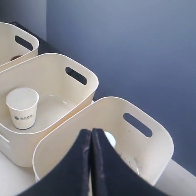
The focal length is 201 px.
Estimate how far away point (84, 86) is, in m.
0.53
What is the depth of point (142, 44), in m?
0.76
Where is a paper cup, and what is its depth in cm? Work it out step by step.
Position in the image: (22, 107)
Opposite edges: (22, 87), (22, 129)
Span in pixels = 129 − 87 = 42 px
Physical span ≈ 10.3 cm
Depth = focal length × physical span / span in pixels = 201 × 10.3 / 42 = 49.3 cm
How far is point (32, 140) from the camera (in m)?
0.35
